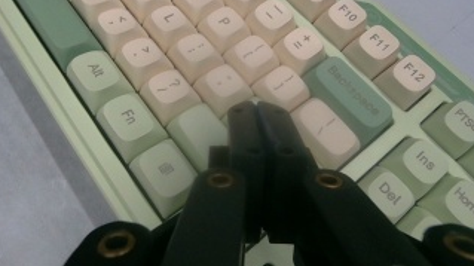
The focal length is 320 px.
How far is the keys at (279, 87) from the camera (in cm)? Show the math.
Real size ≈ 1.7 cm
Endpoints: (269, 73), (294, 108)
Size in the image = √((294 - 269)² + (108 - 73)²) = 43 px
Depth = focal length × real size / size in the image = 320 × 1.7 / 43 = 12.7 cm
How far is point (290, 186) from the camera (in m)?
0.08
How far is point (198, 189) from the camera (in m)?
0.07
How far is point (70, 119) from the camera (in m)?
0.12
